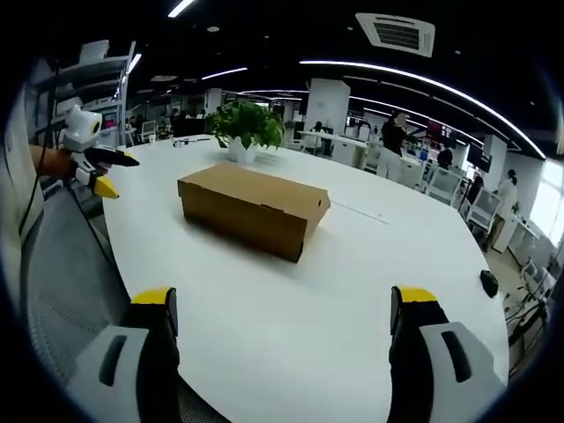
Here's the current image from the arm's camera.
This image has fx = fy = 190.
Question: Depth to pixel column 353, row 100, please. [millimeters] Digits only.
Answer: 5102

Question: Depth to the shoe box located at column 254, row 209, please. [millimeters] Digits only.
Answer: 307

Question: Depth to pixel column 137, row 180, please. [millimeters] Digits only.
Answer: 564

